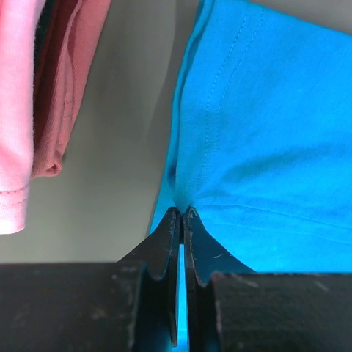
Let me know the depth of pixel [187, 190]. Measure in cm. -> 15.3 centimeters
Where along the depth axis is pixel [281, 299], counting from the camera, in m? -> 0.031 meters
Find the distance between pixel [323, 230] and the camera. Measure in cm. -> 17.5 centimeters
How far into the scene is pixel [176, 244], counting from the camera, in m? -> 0.097 meters
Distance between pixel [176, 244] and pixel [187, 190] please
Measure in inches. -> 2.3 inches
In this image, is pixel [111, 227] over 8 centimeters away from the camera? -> yes
